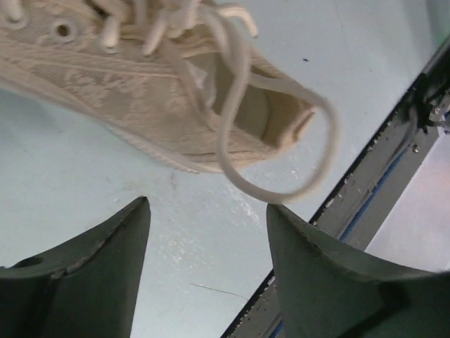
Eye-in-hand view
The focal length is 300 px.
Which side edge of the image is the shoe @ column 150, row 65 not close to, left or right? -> right
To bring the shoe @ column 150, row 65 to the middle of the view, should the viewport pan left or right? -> left
